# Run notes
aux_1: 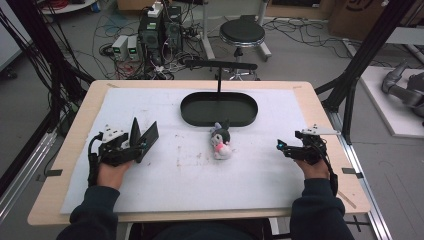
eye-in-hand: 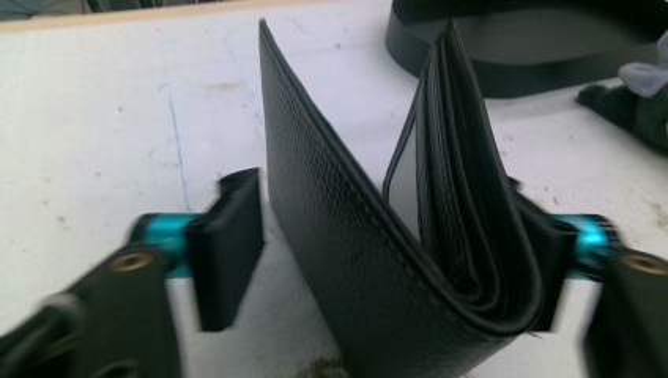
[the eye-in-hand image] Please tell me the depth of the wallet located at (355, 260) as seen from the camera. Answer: 3.4 inches
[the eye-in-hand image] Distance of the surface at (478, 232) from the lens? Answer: 3.2 inches
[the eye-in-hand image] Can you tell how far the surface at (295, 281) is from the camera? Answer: 6.3 inches
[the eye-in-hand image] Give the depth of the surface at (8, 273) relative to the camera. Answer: 6.1 inches
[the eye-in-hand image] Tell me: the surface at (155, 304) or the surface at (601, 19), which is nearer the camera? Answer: the surface at (155, 304)
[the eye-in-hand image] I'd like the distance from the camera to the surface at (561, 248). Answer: 3.0 inches
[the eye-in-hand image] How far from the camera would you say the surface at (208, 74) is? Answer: 10.4 inches
